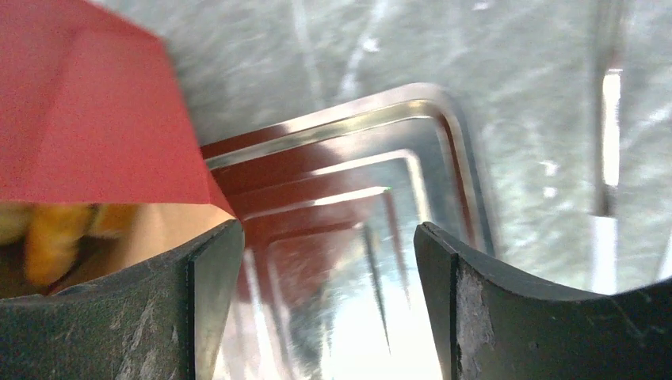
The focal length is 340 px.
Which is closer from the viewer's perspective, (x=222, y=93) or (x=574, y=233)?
(x=574, y=233)

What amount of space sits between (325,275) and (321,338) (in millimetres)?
50

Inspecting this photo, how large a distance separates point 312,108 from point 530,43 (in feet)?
0.51

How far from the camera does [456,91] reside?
9.18 inches

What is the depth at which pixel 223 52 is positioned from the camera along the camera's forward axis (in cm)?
29.5

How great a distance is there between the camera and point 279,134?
0.27 metres

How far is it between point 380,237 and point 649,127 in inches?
6.91

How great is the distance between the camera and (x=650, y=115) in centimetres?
19.8

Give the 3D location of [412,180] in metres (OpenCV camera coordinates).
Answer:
(0.050, -0.006, 0.244)

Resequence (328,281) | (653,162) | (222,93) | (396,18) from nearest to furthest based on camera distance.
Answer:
(653,162) < (396,18) < (328,281) < (222,93)

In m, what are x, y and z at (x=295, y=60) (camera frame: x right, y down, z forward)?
(-0.037, -0.102, 0.273)

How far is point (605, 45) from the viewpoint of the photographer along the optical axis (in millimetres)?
205

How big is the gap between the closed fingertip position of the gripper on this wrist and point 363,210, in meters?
0.11

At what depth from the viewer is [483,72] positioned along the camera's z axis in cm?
22.8

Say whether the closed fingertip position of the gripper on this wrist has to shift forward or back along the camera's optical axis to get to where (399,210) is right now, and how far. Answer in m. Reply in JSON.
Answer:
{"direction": "forward", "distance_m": 0.099}

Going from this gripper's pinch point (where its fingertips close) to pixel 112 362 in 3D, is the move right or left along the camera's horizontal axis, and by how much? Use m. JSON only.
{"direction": "left", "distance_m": 0.039}

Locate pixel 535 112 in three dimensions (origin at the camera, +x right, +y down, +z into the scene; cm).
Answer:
(12.3, -4.9, 21.8)

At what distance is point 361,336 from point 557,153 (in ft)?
0.61

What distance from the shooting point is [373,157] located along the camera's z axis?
253mm

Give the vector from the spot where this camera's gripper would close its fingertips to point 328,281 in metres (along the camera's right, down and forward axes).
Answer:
(-0.005, 0.054, 0.118)

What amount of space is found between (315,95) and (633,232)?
0.23m

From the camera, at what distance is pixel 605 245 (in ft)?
0.68

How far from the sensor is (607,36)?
204 mm

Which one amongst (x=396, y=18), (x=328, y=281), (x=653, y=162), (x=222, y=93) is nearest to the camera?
(x=653, y=162)

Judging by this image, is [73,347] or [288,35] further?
[288,35]

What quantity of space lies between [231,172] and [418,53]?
0.18 m

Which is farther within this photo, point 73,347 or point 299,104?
point 299,104
